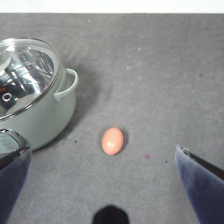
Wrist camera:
3D dist the egg at pixel column 112, row 140 to the spot at column 186, row 60: 31 cm
spatial distance the spot at column 217, row 125 to the spot at column 218, row 217: 38 cm
the spot at column 218, row 217 camera distance: 9 cm
direct distance the spot at column 136, row 71–the spot at column 111, row 11: 31 cm
